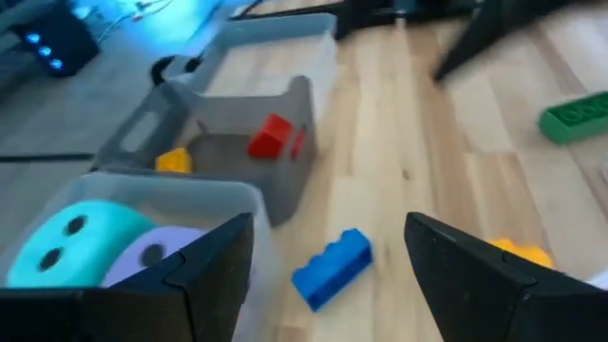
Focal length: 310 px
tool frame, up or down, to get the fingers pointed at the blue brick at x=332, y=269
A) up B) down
B
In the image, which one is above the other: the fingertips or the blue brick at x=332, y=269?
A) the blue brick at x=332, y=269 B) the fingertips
B
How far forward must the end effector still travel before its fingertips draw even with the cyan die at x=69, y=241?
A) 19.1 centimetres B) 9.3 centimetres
B
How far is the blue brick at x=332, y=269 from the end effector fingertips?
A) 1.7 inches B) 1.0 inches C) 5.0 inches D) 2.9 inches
C
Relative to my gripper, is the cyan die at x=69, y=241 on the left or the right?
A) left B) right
A
